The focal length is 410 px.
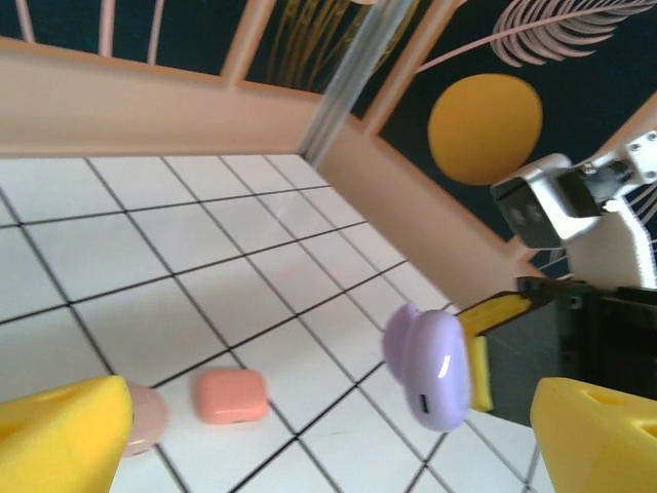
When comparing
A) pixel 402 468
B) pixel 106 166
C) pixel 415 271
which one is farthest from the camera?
pixel 415 271

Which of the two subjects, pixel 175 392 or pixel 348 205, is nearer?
pixel 175 392

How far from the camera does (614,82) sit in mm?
547

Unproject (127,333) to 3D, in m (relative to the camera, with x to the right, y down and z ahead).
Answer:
(-0.170, 0.072, 0.346)

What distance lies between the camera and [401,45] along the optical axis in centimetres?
70.9

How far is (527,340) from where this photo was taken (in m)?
0.175

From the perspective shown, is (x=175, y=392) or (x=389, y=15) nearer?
(x=175, y=392)

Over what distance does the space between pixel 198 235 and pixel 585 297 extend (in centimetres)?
40.3

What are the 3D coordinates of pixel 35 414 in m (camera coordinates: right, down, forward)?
(-0.050, 0.029, 0.069)

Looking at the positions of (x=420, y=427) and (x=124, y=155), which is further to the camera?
(x=124, y=155)

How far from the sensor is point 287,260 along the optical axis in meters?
0.531

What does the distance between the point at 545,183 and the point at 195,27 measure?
1.559 ft

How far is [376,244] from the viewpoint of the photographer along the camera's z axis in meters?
0.681

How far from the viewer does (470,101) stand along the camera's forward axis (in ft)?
2.168

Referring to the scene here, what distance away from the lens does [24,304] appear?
1.047 ft

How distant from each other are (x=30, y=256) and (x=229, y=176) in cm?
30.6

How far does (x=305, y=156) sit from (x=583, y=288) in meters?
0.713

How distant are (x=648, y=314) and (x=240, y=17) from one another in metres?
0.553

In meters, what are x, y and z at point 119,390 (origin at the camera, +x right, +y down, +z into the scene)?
(-0.045, 0.031, 0.087)

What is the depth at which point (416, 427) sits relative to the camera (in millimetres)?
428

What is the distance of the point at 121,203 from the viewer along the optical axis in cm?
45.4

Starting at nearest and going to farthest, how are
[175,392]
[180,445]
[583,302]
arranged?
[583,302], [180,445], [175,392]

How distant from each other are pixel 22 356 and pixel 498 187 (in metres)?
0.339
